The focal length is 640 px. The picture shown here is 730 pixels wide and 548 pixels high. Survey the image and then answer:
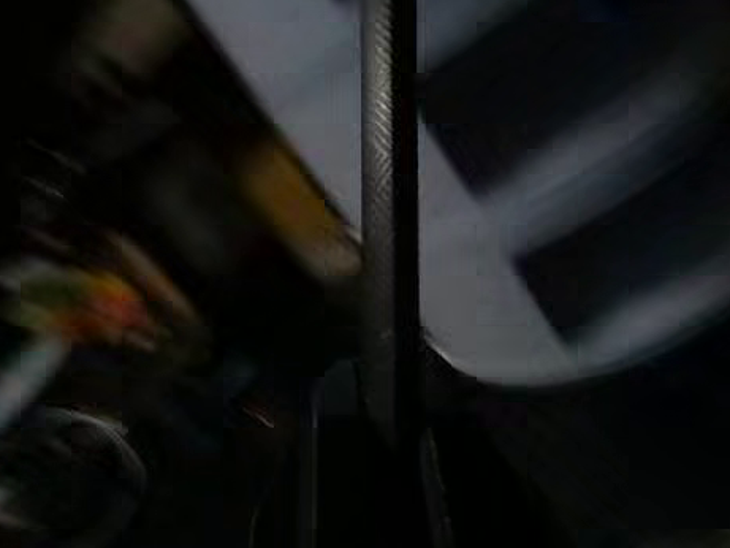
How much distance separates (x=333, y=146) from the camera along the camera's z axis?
0.33 meters

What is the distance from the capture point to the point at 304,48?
29.2 cm

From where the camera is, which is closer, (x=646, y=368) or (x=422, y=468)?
(x=422, y=468)

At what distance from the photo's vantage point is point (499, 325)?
1.140 ft

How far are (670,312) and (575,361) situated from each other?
5.1 cm

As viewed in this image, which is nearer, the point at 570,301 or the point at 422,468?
the point at 422,468

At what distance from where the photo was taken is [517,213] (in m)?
0.30

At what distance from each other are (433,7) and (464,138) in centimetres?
5.7

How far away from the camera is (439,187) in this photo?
0.30m

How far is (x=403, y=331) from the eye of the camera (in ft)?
0.29

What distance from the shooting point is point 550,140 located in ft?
0.98

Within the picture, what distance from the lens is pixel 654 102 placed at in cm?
29.6

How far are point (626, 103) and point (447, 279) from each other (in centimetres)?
11.7

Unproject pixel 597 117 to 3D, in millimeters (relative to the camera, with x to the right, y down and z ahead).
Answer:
(104, -70, 297)

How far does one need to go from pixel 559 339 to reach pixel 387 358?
0.890ft

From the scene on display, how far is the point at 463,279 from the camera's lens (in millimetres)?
338

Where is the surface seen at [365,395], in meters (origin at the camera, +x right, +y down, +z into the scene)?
(0.000, 0.016, 0.086)

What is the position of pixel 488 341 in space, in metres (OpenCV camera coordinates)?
(0.067, 0.037, 0.357)

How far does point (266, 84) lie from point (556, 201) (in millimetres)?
153

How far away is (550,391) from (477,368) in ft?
0.14

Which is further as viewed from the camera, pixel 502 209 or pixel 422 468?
pixel 502 209
